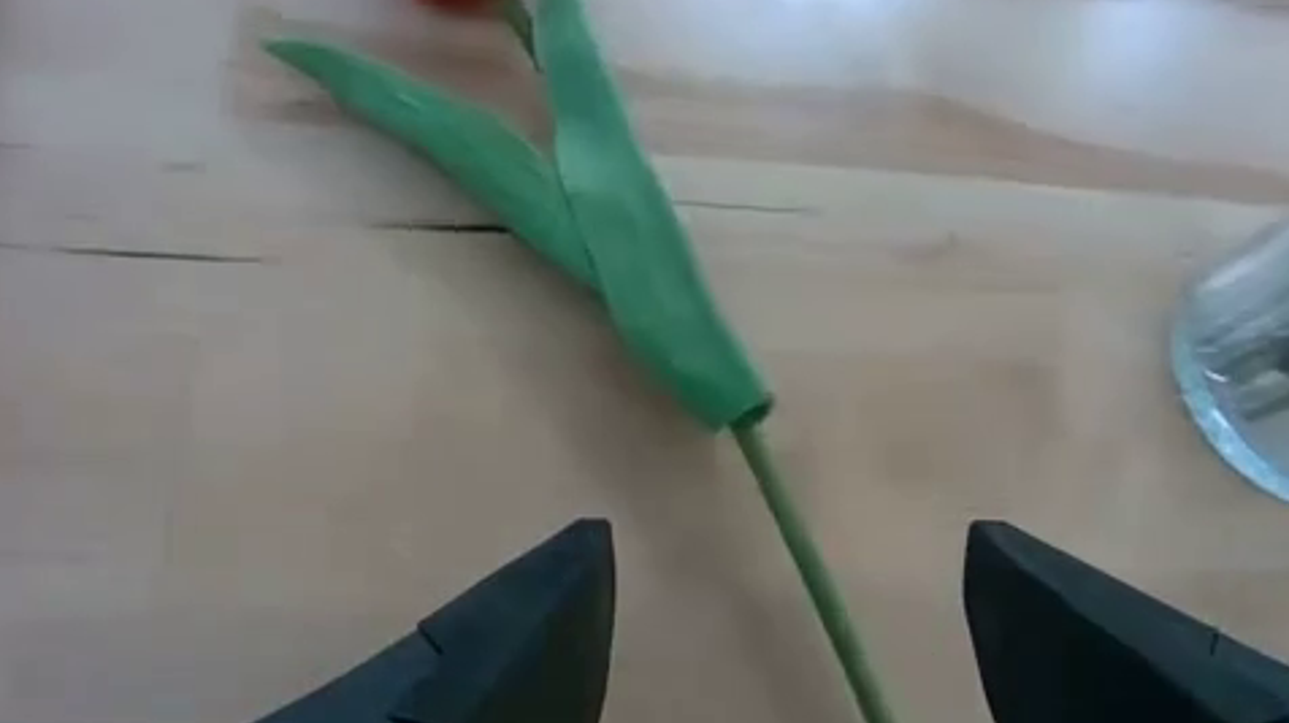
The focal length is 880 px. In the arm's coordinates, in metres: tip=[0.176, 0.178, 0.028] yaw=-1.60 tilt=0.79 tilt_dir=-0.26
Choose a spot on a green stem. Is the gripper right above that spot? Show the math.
Green stem: at (802, 545)
Going straight down, the gripper lands at: (720, 628)
Error right in the picture ≈ 0.013 m
Error up in the picture ≈ 0.013 m
Picture right, in the arm's axes = (cos(yaw), sin(yaw)) = (cos(-1.60), sin(-1.60)) = (-0.029, -1.000)
Picture up, in the arm's axes = (-sin(yaw), cos(yaw)) = (1.000, -0.029)
Move = error right × picture right + error up × picture up = 0.013 × (-0.029, -1.000) + 0.013 × (1.000, -0.029) = (0.013, -0.013) m
Goal = tip + move = (0.176, 0.178) + (0.013, -0.013) = (0.189, 0.165) m
Length of the move = √(0.013² + (-0.013)²) = 0.018 m
Lined up (within 0.02 m)? 0.018 < 0.02, so yes
